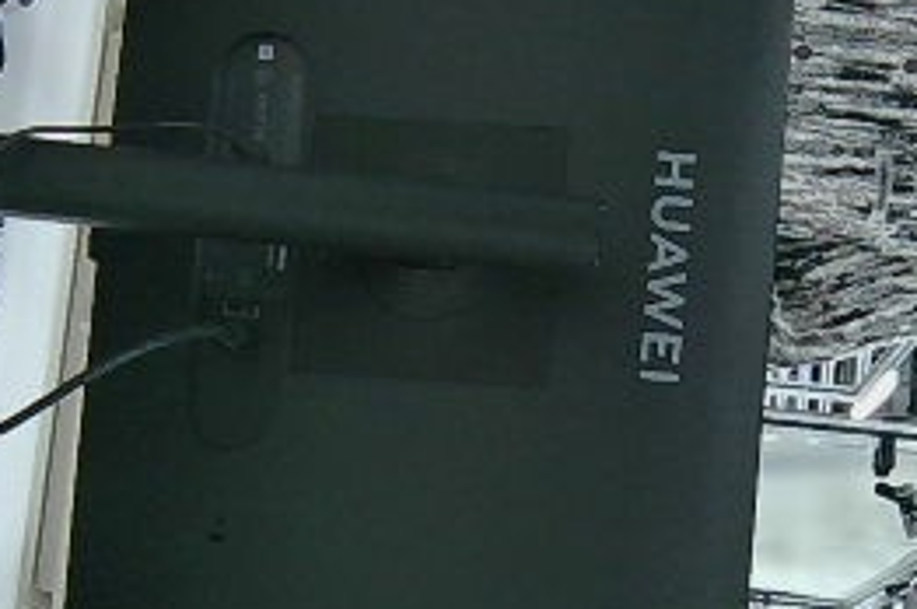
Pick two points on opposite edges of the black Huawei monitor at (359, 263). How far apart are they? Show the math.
Actual size ≈ 31.5 cm
Endpoints: (94, 243), (768, 294)
Apparent size = √((768 − 94)² + (294 − 243)²) = 676 px
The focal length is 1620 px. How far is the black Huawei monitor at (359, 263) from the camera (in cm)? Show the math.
Distance = focal length × actual size / apparent size = 1620 × 31.5 / 676 = 75.5 cm
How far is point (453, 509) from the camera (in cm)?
73.3
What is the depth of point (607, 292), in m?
0.734
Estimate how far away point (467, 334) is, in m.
0.737
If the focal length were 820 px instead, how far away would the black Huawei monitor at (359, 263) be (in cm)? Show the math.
Distance = focal length × actual size / apparent size = 820 × 31.5 / 676 = 38.2 cm
